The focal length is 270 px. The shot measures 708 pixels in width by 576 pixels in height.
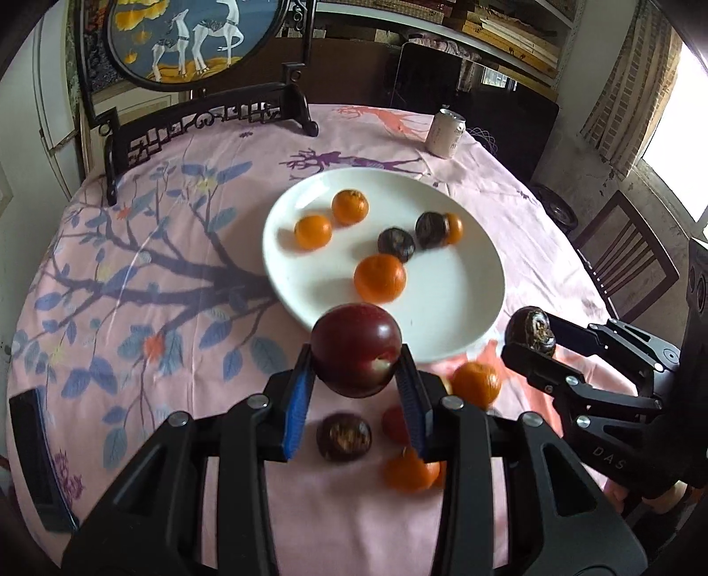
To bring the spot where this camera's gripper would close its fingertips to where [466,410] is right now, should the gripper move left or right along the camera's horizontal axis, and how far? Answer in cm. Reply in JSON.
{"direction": "right", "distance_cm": 3.3}

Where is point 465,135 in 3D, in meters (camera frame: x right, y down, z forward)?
(0.282, -0.368, 0.577)

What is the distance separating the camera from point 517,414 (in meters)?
0.207

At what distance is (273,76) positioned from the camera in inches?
32.46

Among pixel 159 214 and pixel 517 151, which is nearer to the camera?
pixel 159 214

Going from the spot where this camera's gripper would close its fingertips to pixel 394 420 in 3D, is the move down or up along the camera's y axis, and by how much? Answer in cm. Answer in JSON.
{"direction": "down", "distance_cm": 6.4}

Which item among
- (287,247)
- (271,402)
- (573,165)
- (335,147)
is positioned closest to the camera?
(271,402)

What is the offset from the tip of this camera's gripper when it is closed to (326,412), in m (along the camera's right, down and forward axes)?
(-0.021, 0.066, 0.061)

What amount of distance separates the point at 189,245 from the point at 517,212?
0.493 m

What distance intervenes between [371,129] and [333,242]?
35.0 centimetres

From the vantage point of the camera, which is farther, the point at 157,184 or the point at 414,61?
the point at 414,61

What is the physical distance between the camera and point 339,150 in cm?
41.7

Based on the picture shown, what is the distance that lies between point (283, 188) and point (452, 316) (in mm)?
253

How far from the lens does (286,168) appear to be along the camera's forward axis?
360mm

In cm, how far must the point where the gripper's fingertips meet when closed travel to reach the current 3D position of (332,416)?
7.7

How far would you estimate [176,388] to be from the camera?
0.573 ft

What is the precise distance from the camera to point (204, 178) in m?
0.324

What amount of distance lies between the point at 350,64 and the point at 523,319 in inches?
45.64

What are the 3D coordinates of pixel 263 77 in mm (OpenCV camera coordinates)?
(-361, -814, 818)

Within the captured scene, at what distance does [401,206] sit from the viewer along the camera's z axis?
0.336 m

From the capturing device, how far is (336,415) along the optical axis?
0.176m

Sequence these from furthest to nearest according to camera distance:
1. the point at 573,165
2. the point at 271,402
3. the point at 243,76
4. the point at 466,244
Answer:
1. the point at 573,165
2. the point at 243,76
3. the point at 466,244
4. the point at 271,402

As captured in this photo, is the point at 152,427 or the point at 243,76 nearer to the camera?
the point at 152,427

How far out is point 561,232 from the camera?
391mm

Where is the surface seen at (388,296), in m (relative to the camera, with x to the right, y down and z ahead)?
(0.029, 0.012, 0.227)

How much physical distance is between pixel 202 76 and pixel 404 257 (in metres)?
0.424

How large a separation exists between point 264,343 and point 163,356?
3.73 inches
